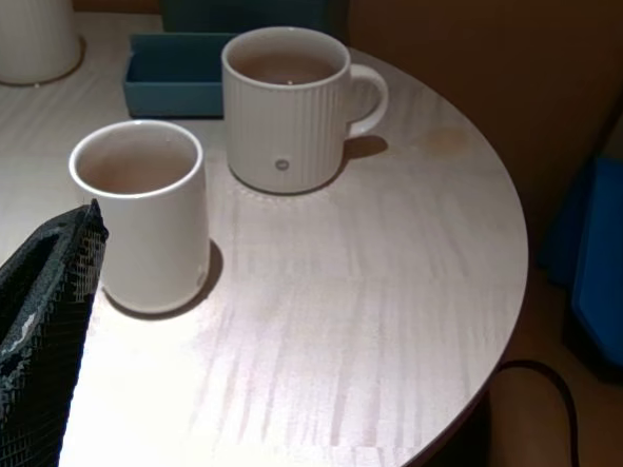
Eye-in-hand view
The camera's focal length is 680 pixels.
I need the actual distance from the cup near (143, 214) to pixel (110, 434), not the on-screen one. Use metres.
0.120m
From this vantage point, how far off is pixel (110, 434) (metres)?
0.366m
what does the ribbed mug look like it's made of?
ceramic, it seems
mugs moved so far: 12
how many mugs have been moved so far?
12 mugs
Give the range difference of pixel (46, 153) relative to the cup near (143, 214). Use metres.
0.152m
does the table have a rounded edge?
yes, the table's edge is curved.
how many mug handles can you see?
just one
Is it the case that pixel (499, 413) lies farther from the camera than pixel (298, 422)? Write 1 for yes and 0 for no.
1
